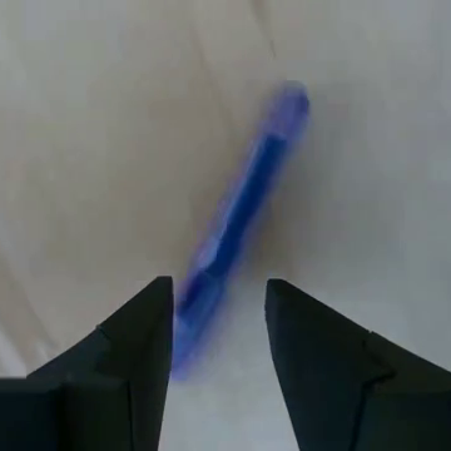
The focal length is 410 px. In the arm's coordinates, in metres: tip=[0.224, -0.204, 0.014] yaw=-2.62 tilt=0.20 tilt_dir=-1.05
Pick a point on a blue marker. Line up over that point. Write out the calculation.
Blue marker: at (232, 226)
Where the gripper would land: (223, 288)
Offset right in the picture ≈ 0.003 m
Offset up in the picture ≈ 0.019 m
Picture right, in the arm's axes = (cos(yaw), sin(yaw)) = (cos(-2.62), sin(-2.62)) = (-0.867, -0.498)
Picture up, in the arm's axes = (-sin(yaw), cos(yaw)) = (0.498, -0.867)
Move = offset right × picture right + offset up × picture up = 0.003 × (-0.867, -0.498) + 0.019 × (0.498, -0.867) = (0.007, -0.018) m
Goal = tip + move = (0.224, -0.204) + (0.007, -0.018) = (0.231, -0.222) m
Length of the move = √(0.007² + (-0.018)²) = 0.019 m
Lined up already (within 0.02 m)? 0.019 < 0.02, so yes
